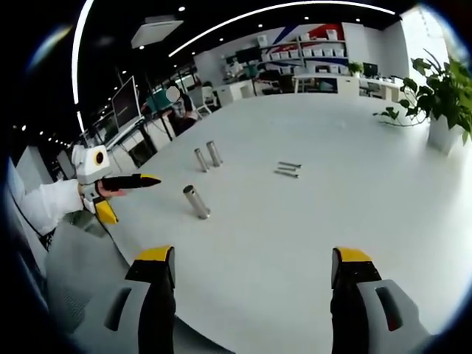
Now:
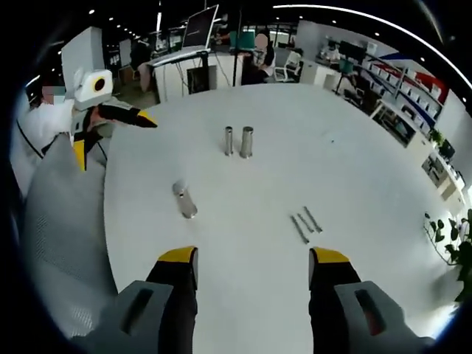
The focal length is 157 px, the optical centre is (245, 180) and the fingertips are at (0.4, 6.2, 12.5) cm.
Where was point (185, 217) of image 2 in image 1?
[202, 219]
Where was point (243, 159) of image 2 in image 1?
[218, 167]
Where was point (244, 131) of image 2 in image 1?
[208, 146]
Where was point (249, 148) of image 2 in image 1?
[218, 157]
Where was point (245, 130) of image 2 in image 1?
[208, 145]
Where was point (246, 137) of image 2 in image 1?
[212, 149]
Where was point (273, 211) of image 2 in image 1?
[261, 176]
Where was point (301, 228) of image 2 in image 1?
[286, 172]
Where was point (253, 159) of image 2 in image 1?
[226, 163]
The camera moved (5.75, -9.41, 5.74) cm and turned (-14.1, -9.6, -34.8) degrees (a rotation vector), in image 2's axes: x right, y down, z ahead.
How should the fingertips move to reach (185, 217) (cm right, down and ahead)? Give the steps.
Same point in image 1: (202, 219)
Lens distortion: small
Without the rotation = (202, 219) rotated by (14.1, 9.6, 34.8) degrees = (226, 159)
Parallax in y = 159 − 217 = -58 px
Pixels from centre = 159 − 180 = -21 px
Depth = (focal length × move down − pixels from centre × move ahead) / parallax = (157 × (-9.41) − (-21) × 5.74) / (-58) = (-1477.37 − (-120.54)) / (-58) = -1356.83 / (-58) = 23.4 cm
Right of the camera ≈ -9.6 cm
Down from the camera ≈ 6.1 cm
From the fingertips = (right, down, depth) − fingertips = (-9.6, 6.1, 23.4) − (0.4, 6.2, 12.5) = (-10.0, -0.1, 10.9) cm
Would the fingertips close on that exact spot? no
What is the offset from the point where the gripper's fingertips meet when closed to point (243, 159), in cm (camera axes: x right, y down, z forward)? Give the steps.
Same point in image 1: (218, 167)
Lens distortion: small
Without the rotation = (218, 167) rotated by (14.1, 9.6, 34.8) degrees = (267, 123)
Parallax in y = 123 − 159 = -36 px
Pixels from centre = 123 − 180 = -57 px
Depth = (focal length × move down − pixels from centre × move ahead) / parallax = (157 × (-9.41) − (-57) × 5.74) / (-36) = (-1477.37 − (-327.18)) / (-36) = -1150.19 / (-36) = 31.9 cm
Right of the camera = (x − centre x) × depth / focal length = (243 − 245) × 31.9 / 157 = -0.4 cm
Down from the camera = (y − centre y) × depth / focal length = (159 − 180) × 31.9 / 157 = -4.3 cm
From the fingertips = (right, down, depth) − fingertips = (-0.4, -4.3, 31.9) − (0.4, 6.2, 12.5) = (-0.8, -10.5, 19.4) cm
Would the fingertips close on that exact spot? no
